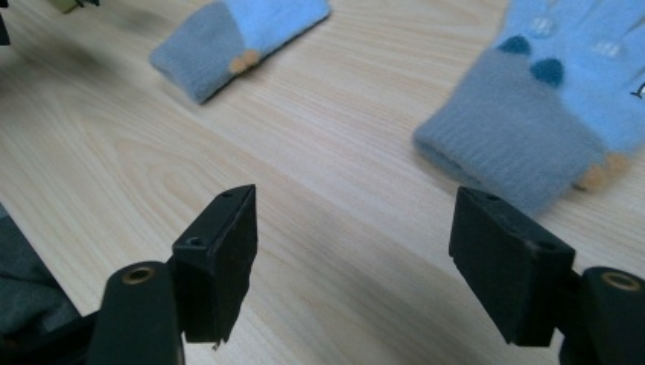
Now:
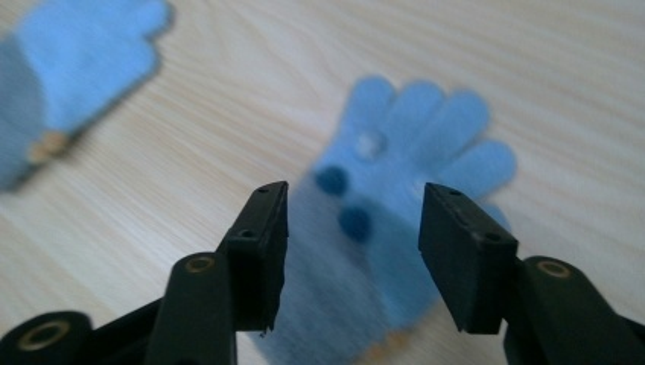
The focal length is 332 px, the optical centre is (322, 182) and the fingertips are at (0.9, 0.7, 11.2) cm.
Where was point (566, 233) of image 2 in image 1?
out of view
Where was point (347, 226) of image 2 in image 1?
[540, 73]
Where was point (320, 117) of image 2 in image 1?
[480, 29]
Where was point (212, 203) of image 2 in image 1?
[388, 93]
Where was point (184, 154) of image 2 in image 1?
[358, 65]
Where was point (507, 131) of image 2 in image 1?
out of view
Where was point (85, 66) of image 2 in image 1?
[274, 13]
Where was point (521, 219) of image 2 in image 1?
out of view
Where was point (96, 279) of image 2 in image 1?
[280, 158]
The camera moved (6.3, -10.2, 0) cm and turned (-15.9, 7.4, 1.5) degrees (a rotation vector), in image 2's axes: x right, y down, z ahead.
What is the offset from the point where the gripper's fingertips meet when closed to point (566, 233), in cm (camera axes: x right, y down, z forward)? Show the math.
Match in image 1: out of view, so can't triangulate
Estimated depth: about 12.9 cm
Right of the camera = (x - centre x) * depth / focal length = (566 - 322) * 12.9 / 332 = 9.5 cm
Down from the camera = (y - centre y) * depth / focal length = (233 - 182) * 12.9 / 332 = 2.0 cm
From the fingertips = (right, down, depth) - fingertips = (9.5, 2.0, 12.9) - (0.9, 0.7, 11.2) = (8.6, 1.3, 1.7) cm
Between the fingers? no
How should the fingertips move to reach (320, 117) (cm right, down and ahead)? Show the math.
Match in image 1: (480, 29)
Lens distortion: small
Without the rotation = (480, 29) rotated by (15.9, -7.4, -1.5) degrees = (448, -94)
Parallax in y = -94 - 117 = -211 px
Pixels from centre = -94 - 182 = -276 px
Depth = (focal length * move down - pixels from centre * move ahead) / parallax = (332 * (-10.2) - (-276) * 0) / (-211) = (-3386.4 - 0) / (-211) = -3386.4 / (-211) = 16.0 cm
Right of the camera = (x - centre x) * depth / focal length = (320 - 322) * 16.0 / 332 = -0.1 cm
Down from the camera = (y - centre y) * depth / focal length = (117 - 182) * 16.0 / 332 = -3.1 cm
From the fingertips = (right, down, depth) - fingertips = (-0.1, -3.1, 16.0) - (0.9, 0.7, 11.2) = (-1.0, -3.8, 4.8) cm
Between the fingers? no
